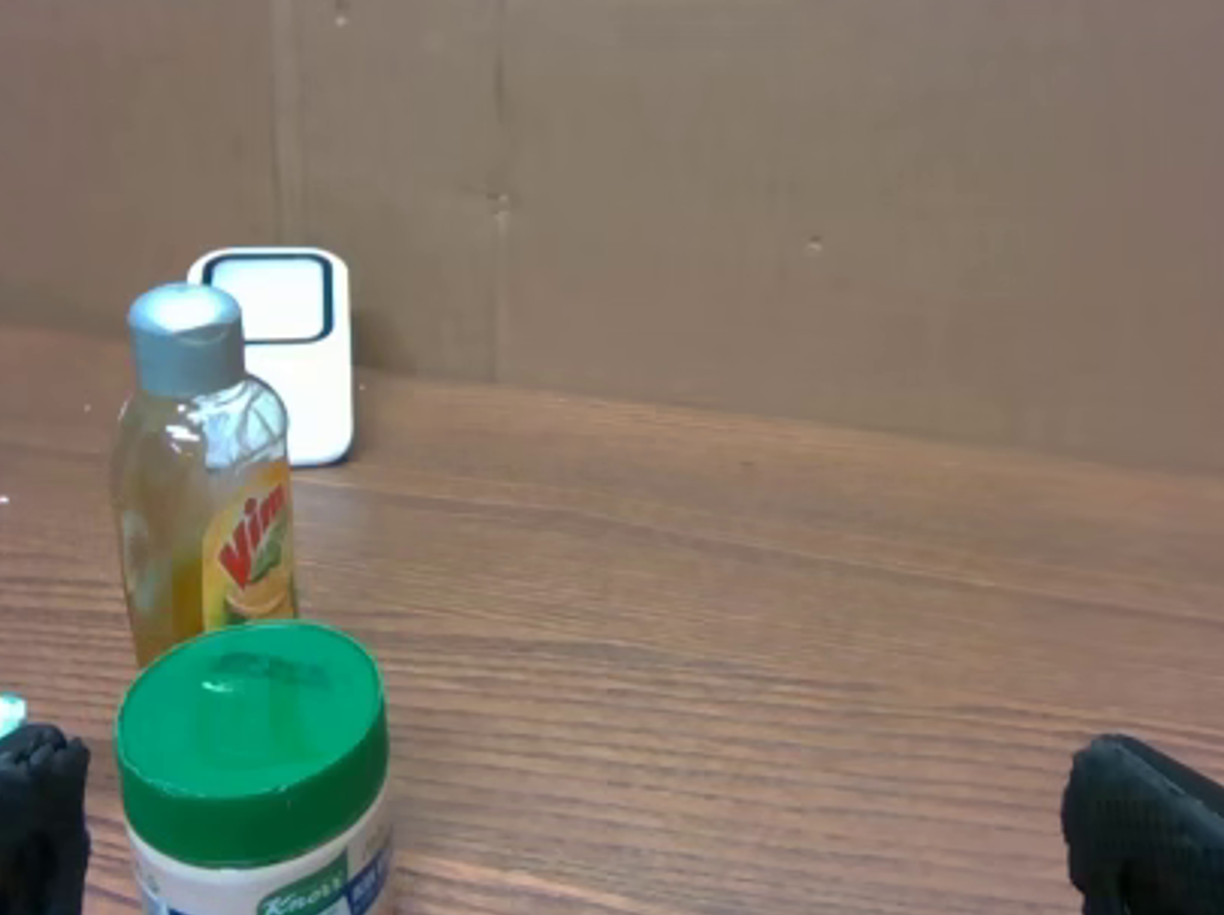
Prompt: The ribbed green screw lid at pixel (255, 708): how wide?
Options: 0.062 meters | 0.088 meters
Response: 0.062 meters

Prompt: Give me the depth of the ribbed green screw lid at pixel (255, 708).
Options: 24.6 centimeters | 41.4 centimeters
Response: 24.6 centimeters

